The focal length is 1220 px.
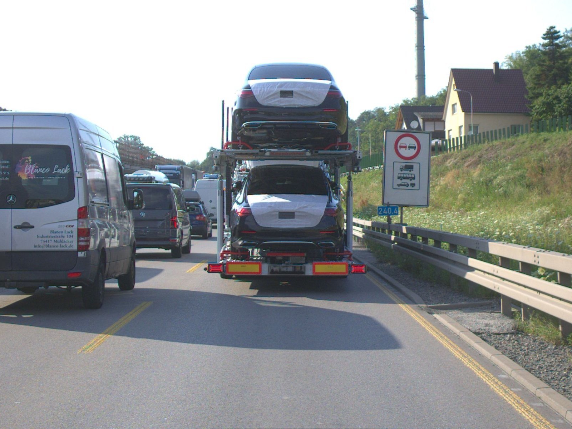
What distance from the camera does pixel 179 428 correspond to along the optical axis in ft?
26.9

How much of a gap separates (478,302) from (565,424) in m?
9.19

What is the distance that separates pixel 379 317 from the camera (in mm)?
15593

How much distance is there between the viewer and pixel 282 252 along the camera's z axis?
68.1 feet

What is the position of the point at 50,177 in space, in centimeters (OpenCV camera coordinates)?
(-290, -45, 1511)

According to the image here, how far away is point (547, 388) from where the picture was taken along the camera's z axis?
376 inches

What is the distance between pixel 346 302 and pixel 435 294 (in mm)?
1692

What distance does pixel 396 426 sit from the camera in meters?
8.28

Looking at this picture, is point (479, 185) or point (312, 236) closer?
point (312, 236)

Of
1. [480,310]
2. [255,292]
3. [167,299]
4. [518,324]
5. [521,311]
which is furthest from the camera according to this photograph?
[255,292]

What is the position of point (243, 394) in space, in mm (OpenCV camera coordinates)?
(-327, 1383, 9458)

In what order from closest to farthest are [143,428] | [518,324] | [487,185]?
[143,428] < [518,324] < [487,185]

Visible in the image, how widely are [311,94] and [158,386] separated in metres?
9.81

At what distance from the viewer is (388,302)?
18021 millimetres

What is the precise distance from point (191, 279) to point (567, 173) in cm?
4629

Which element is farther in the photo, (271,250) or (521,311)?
(271,250)

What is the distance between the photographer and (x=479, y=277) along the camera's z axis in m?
16.4

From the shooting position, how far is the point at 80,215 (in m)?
15.2

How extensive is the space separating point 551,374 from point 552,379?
0.95ft

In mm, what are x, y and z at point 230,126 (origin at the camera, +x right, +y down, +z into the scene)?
(-1055, -1655, 23189)

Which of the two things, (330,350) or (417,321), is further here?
(417,321)

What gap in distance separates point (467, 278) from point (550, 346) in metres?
7.77

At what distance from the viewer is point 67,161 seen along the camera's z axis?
1527 centimetres
